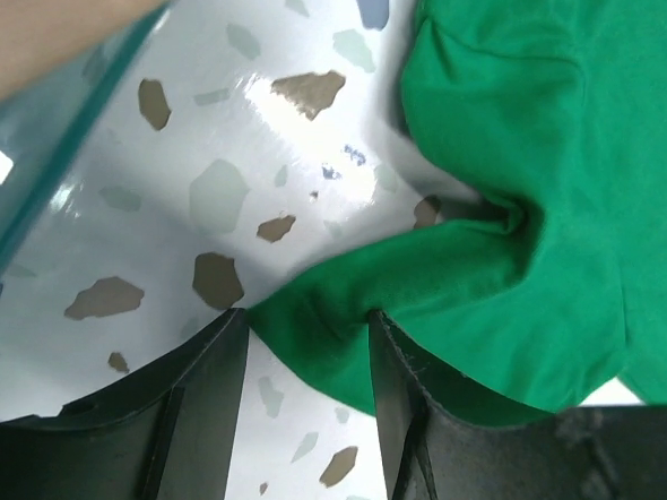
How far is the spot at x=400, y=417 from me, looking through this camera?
Depth: 8.9 centimetres.
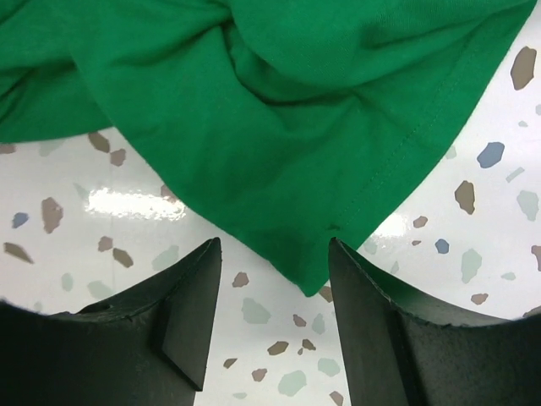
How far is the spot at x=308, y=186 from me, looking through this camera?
Depth: 18.0 centimetres.
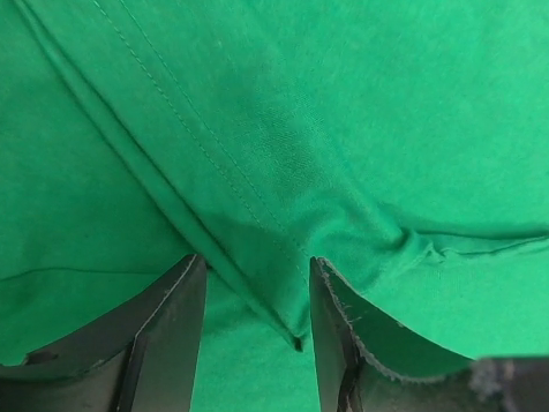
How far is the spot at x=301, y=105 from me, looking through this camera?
Depth: 16.2 centimetres.
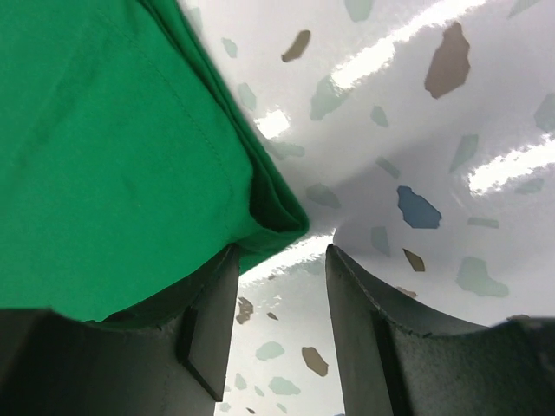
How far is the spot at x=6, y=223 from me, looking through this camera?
Depth: 23.7 centimetres.
